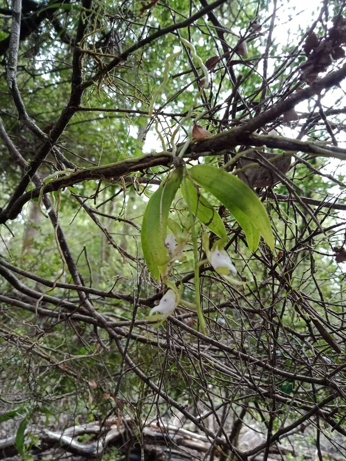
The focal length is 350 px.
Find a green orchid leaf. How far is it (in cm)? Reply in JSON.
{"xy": [159, 223], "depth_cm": 26.8}
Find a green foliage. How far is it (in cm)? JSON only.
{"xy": [237, 202], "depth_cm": 25.9}
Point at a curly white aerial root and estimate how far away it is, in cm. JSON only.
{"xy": [193, 104], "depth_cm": 28.0}
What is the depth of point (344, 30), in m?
0.240
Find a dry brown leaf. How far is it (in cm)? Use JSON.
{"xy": [261, 171], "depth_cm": 28.6}
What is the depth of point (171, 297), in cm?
23.4
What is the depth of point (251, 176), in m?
0.288
